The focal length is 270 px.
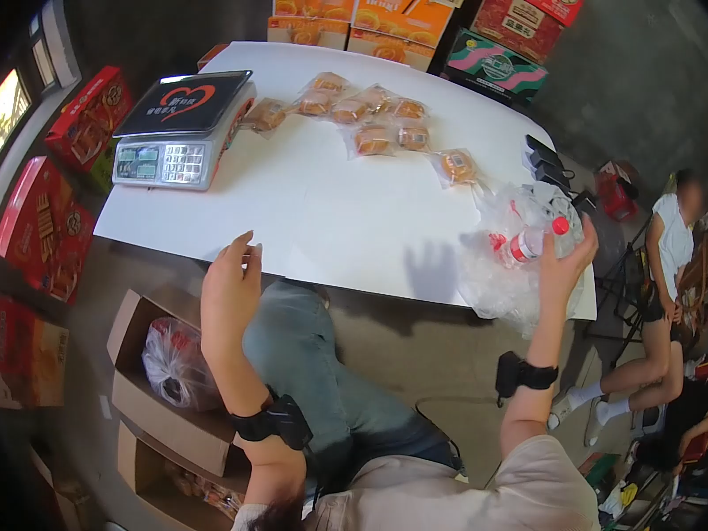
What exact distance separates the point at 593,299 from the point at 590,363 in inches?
33.10

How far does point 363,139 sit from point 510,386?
0.57 meters

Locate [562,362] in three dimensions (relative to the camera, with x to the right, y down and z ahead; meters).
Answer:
(0.994, 0.482, 0.967)

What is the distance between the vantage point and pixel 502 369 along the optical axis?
1.101 feet

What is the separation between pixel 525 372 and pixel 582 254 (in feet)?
0.61

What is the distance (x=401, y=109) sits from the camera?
2.079 feet

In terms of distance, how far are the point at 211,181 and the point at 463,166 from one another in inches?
22.71

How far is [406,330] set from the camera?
921mm

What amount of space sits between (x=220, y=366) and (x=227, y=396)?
38 mm

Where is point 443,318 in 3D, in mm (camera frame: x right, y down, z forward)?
(330, 198, 965)

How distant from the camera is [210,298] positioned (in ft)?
0.85

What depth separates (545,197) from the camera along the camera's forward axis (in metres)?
0.59

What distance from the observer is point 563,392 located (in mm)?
888

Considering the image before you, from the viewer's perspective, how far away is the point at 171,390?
0.58m

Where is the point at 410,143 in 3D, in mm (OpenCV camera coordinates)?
(135, -298, 608)

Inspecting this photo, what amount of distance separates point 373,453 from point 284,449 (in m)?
0.16

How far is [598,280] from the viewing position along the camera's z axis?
1011 millimetres

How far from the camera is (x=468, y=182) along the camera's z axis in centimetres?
62.1
